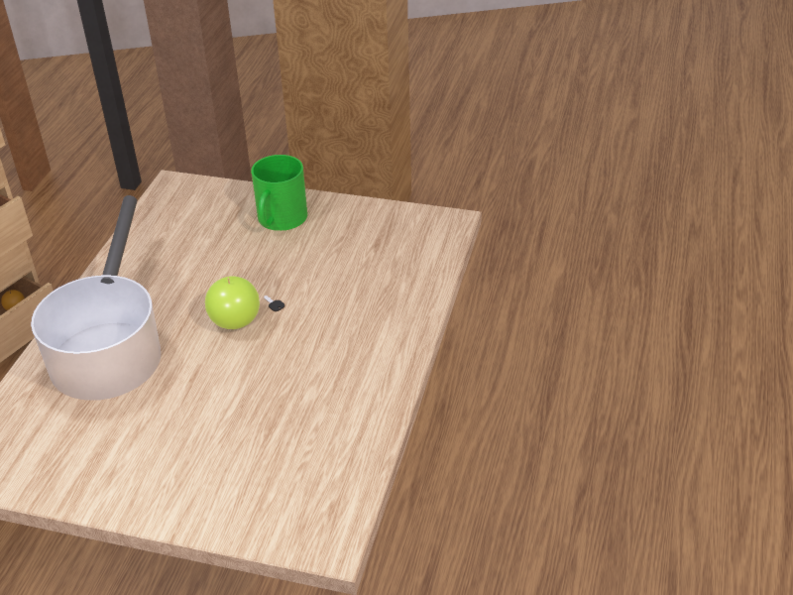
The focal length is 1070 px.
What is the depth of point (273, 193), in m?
1.786
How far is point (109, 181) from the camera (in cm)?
358.1
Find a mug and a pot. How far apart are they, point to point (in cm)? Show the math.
Mug: pixel (280, 197), depth ≈ 179.1 cm
Pot: pixel (99, 325), depth ≈ 165.5 cm
Difference across the image ≈ 33.7 cm
Depth difference = 179.1 - 165.5 = 13.6 cm
Distance = sqrt(difference across the image^2 + depth difference^2) = sqrt(33.7^2 + 13.6^2) = 36.3 cm
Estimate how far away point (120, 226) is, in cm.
166.6
